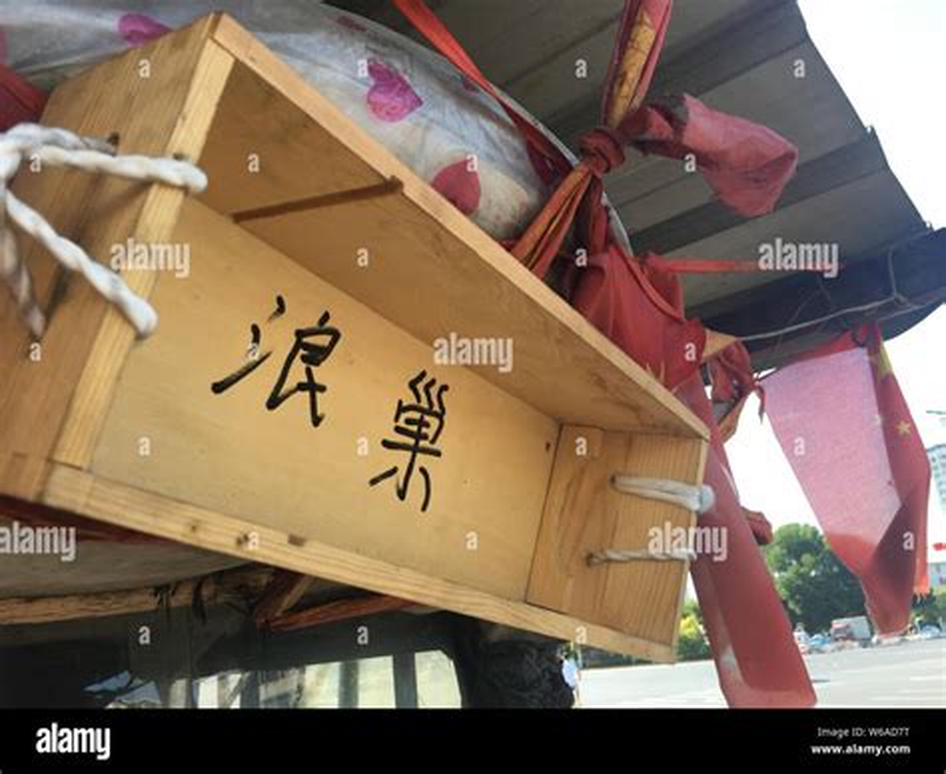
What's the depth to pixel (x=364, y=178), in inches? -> 27.2 in
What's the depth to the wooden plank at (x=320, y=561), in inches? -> 27.2 in
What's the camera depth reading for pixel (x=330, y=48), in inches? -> 30.3 in
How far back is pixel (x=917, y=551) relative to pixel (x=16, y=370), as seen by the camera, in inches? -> 27.6 in
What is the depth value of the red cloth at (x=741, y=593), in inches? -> 41.0 in
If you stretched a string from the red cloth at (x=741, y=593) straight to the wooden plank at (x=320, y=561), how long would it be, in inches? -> 18.2 in
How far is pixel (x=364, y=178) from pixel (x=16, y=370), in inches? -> 8.0 in
